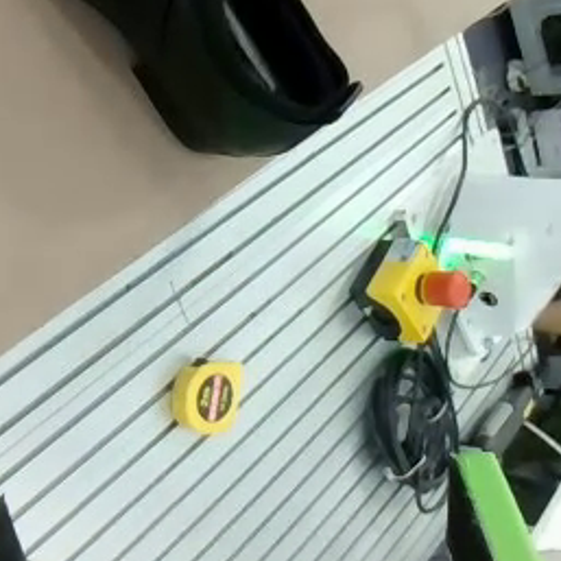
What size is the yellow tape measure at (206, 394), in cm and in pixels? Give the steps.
True size ≈ 6.0 cm
Edge pixels: (206, 361), (206, 435)
Size in pixels = 435 - 361 = 74 px
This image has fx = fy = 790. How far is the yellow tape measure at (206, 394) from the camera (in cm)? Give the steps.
Distance from the camera = focal length × true size / size in pixels = 790 × 6.0 / 74 = 64.1 cm
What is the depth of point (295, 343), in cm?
73.4
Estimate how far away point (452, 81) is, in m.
0.90
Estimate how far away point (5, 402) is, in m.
0.53
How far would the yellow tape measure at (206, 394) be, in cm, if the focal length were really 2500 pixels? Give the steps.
Distance from the camera = focal length × true size / size in pixels = 2500 × 6.0 / 74 = 202.7 cm
